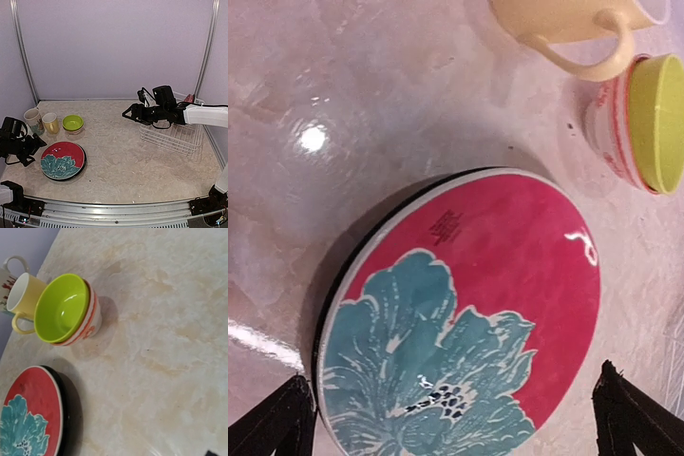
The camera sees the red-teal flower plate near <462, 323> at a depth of 7.6 in.
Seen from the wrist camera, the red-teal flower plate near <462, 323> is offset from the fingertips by 0.3 in to the right.
